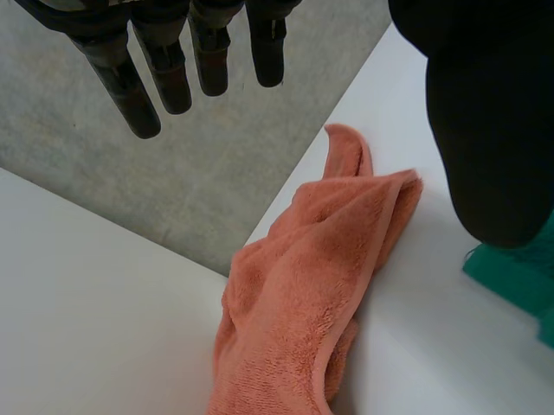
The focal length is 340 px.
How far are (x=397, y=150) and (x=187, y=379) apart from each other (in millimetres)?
340

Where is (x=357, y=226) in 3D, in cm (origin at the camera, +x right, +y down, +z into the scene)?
(6.1, 1.2, 26.1)

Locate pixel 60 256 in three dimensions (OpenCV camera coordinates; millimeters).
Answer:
(-293, 62, 453)

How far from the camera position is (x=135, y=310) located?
1.464 feet

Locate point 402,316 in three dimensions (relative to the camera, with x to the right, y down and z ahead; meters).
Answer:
(0.082, 0.070, 0.222)

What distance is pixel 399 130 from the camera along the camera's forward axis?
34.7cm

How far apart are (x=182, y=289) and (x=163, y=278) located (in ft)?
0.113

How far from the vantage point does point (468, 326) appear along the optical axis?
180mm

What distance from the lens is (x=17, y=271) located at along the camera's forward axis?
395 mm

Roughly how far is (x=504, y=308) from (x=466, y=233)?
5.5cm

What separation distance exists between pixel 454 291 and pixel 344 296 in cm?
7.0

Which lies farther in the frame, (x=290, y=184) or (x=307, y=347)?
(x=290, y=184)

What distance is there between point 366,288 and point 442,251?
69 millimetres

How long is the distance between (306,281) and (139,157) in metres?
0.433

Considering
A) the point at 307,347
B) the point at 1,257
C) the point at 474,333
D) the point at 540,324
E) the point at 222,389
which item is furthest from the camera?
the point at 1,257

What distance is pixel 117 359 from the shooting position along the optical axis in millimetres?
371

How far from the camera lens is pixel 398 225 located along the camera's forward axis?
0.259 m

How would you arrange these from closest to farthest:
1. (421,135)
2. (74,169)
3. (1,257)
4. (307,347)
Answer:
(307,347) → (421,135) → (1,257) → (74,169)

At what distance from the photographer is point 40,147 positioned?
0.541 meters

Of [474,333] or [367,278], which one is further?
[367,278]

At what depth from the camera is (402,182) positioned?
0.256 m

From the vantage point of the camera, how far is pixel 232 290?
1.276ft

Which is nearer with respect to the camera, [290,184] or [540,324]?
[540,324]
